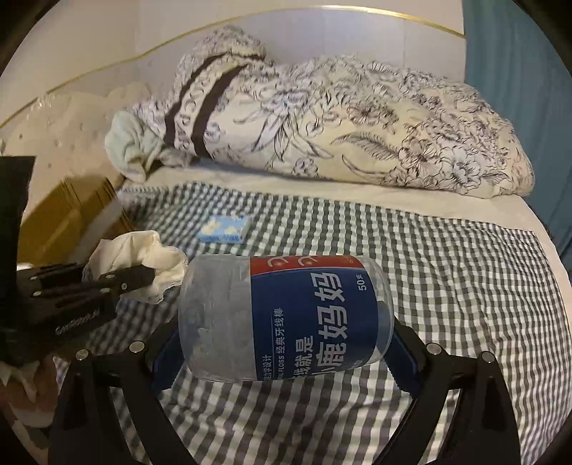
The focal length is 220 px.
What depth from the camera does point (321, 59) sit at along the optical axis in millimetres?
486

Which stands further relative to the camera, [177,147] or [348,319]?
[177,147]

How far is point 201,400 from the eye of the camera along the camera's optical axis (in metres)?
0.170

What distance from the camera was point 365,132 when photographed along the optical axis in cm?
36.7

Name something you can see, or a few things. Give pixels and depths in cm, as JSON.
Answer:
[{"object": "checked bedspread", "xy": [447, 278], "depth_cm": 24.9}, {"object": "bedspread ahead", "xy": [225, 229], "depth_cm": 32.3}, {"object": "cloth", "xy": [142, 250], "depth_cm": 14.8}, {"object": "blue label", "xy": [286, 318], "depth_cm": 7.8}]

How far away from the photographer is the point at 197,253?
0.324 metres

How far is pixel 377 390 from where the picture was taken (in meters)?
0.170

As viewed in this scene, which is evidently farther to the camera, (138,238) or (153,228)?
(153,228)

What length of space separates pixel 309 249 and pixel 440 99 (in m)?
0.609

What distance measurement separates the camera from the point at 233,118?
39.1 cm

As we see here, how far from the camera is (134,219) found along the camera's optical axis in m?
0.398

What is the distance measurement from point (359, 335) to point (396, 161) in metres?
0.393

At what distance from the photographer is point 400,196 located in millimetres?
396

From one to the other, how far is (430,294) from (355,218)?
0.574 ft

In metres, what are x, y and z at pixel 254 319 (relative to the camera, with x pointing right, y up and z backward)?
(-0.011, -0.029, -0.076)

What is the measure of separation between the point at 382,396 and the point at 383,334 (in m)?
0.152

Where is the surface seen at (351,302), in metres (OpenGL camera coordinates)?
(0.026, -0.025, -0.084)
